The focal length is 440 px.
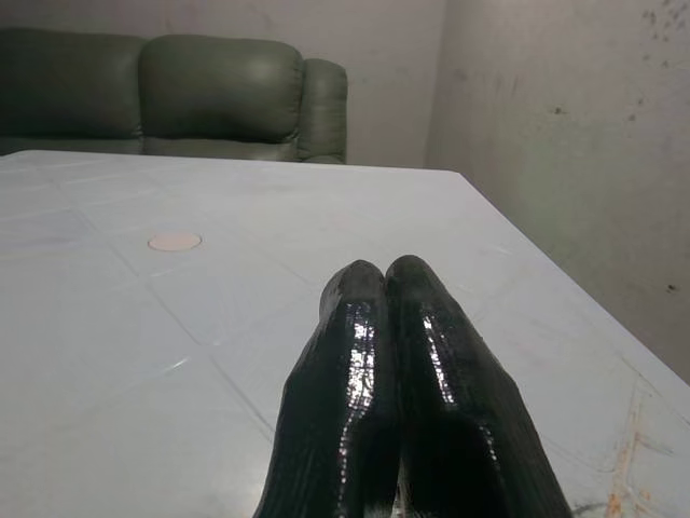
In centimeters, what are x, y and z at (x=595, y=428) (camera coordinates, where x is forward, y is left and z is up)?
(23.7, -13.6, -9.6)

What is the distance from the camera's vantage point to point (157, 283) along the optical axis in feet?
1.158

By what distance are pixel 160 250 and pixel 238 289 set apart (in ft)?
0.362

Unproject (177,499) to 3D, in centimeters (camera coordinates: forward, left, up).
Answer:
(18.2, 6.9, -10.3)

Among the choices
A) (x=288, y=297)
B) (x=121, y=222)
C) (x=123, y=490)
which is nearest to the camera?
(x=123, y=490)

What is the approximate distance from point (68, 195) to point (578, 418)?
0.591 m

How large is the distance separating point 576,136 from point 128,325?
812mm

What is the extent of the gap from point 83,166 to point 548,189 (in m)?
0.873

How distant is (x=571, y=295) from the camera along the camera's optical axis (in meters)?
0.382

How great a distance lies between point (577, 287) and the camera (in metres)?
0.396

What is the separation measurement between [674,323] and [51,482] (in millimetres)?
666

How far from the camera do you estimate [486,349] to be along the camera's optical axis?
0.069 metres

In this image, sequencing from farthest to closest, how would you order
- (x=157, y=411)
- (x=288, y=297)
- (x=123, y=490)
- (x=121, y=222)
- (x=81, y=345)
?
(x=121, y=222), (x=288, y=297), (x=81, y=345), (x=157, y=411), (x=123, y=490)

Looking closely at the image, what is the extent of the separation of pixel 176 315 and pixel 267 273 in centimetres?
9.2

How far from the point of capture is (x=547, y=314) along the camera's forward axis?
1.147 ft

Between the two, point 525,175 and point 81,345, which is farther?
point 525,175

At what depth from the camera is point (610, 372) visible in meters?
0.285

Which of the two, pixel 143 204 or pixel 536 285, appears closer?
pixel 536 285

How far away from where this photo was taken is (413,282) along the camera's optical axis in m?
0.084

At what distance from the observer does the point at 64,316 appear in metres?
0.301

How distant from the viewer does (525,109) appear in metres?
1.007

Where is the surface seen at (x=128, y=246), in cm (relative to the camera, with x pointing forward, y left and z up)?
(41.5, 20.2, 0.4)

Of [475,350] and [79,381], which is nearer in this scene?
[475,350]
